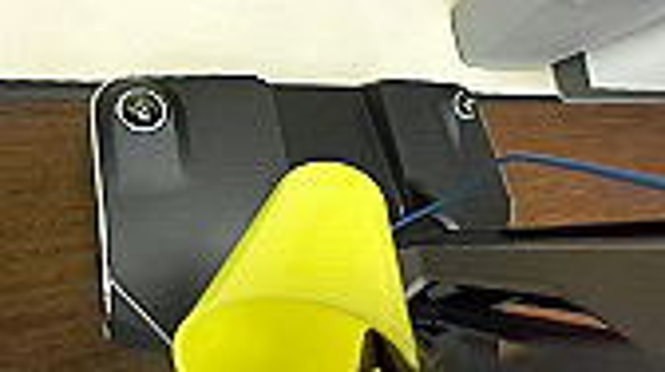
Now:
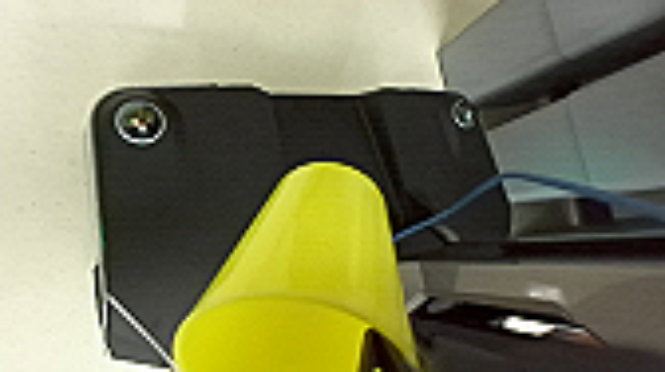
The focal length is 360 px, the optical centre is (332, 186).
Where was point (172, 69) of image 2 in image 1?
[171, 58]
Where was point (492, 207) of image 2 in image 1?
[491, 196]
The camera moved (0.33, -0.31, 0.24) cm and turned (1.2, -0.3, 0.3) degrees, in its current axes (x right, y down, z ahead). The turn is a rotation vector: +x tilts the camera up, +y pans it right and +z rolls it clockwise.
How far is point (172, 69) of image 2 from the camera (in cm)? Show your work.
In image 1: (171, 58)
Lens distortion: small
With the camera's turn undone = (171, 58) rotated by (-1.2, 0.3, -0.3) degrees = (174, 68)
Shift in x = 174 − 172 = 2 px, too small to triangulate
Depth ≈ 69.6 cm
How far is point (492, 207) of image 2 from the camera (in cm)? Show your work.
In image 1: (491, 196)
Lens distortion: small
With the camera's turn undone = (491, 196) rotated by (-1.2, 0.3, -0.3) degrees = (493, 203)
Shift in y = 203 − 207 = -4 px, too small to triangulate
Depth ≈ 64.5 cm
